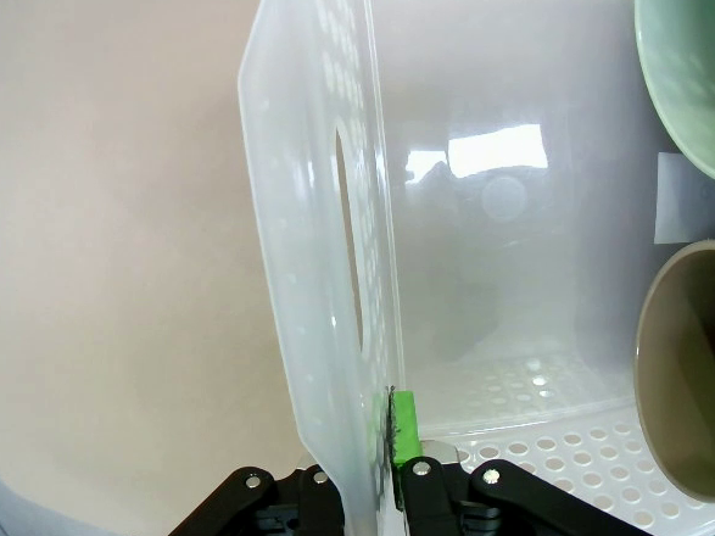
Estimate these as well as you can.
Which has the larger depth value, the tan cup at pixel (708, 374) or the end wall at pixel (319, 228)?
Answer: The tan cup is more distant.
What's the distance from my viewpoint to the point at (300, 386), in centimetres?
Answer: About 8.0 centimetres.
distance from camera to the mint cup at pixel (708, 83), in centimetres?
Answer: Roughly 14.5 centimetres.
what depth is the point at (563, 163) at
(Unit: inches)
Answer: Close to 7.0 inches.
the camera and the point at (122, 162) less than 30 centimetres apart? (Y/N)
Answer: Y.
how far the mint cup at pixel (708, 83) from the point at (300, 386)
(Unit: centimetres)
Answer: About 21.5 centimetres.
